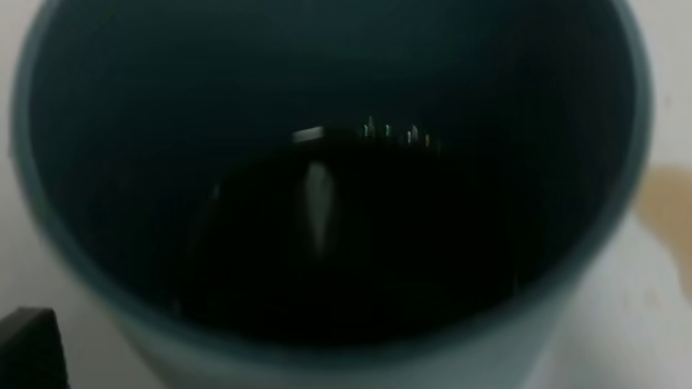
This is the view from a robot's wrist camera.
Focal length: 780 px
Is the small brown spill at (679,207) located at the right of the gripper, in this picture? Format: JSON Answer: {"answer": true}
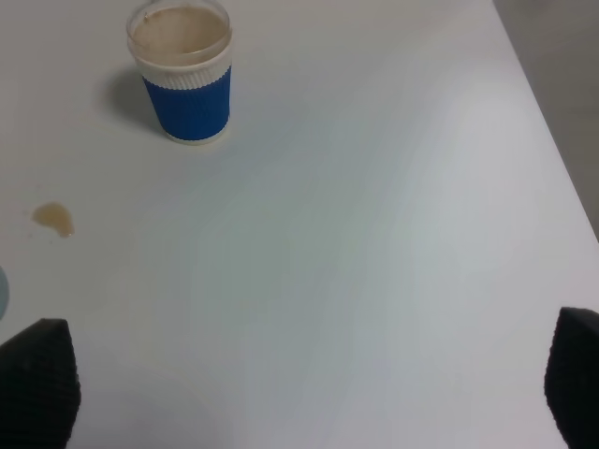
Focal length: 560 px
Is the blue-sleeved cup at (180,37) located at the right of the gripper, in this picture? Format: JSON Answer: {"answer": false}
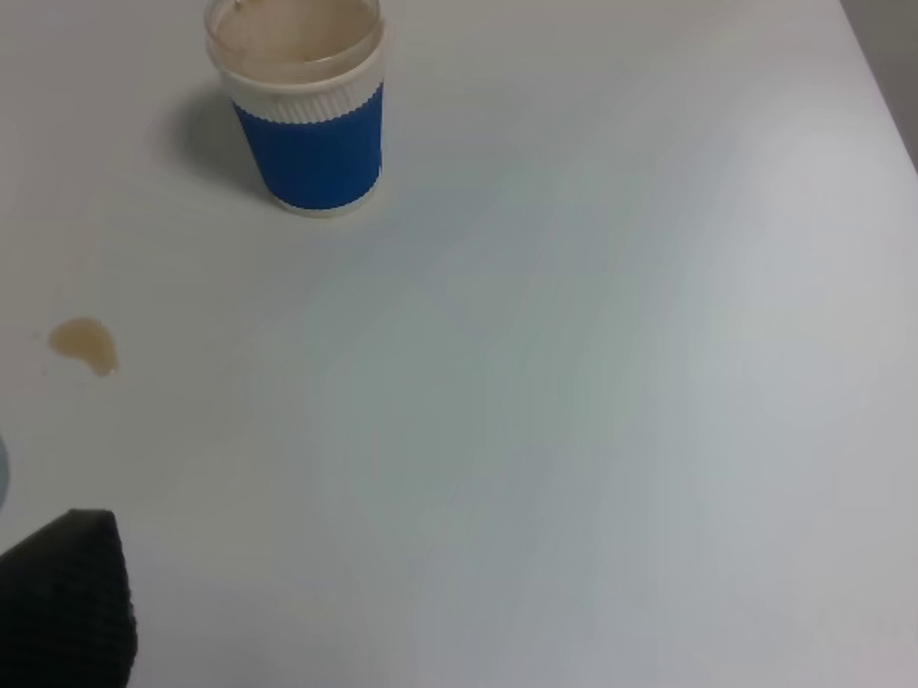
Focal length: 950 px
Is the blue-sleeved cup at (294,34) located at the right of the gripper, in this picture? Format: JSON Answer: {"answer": false}
